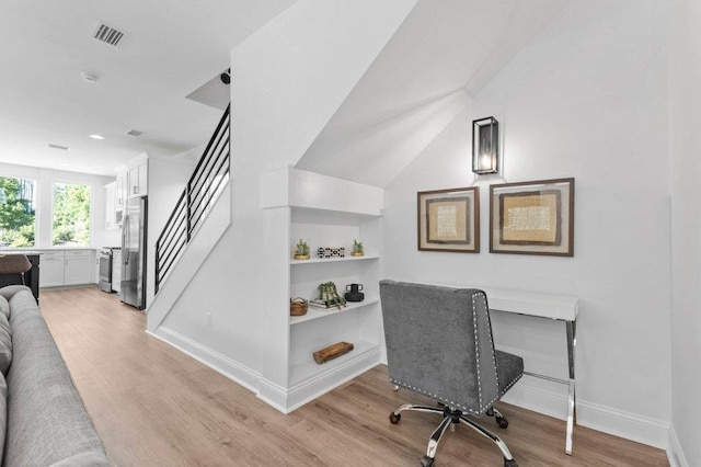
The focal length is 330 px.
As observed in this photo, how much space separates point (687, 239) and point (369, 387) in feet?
7.21

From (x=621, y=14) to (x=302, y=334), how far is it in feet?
10.1

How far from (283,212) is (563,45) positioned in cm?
224

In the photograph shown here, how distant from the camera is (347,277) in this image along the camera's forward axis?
10.5 ft

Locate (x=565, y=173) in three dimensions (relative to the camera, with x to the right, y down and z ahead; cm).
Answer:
(146, -40, 224)

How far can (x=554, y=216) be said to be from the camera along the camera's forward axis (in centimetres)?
225

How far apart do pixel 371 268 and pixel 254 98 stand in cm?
183

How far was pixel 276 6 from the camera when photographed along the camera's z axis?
2.29 m

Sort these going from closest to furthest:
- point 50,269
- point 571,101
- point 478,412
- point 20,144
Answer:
point 478,412
point 571,101
point 20,144
point 50,269

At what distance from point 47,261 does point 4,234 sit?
3.19 feet

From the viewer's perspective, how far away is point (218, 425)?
211 centimetres

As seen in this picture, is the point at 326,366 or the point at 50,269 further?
the point at 50,269

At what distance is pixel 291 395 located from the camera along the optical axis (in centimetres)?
232

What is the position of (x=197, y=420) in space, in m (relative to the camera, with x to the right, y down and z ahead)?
(-1.00, 1.23, 2.17)

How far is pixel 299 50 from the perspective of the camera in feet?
7.36

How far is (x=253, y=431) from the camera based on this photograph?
81.3 inches

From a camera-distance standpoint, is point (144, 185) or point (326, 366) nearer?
point (326, 366)

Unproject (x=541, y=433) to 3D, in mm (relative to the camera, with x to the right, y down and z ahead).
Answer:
(1200, 1255, 2072)

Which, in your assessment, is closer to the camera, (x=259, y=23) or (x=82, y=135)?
(x=259, y=23)

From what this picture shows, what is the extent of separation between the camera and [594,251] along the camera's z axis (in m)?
2.13

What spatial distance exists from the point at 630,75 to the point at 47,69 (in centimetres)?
467

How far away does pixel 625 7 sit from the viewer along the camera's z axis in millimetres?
2031

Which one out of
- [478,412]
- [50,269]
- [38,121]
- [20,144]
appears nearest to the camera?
[478,412]
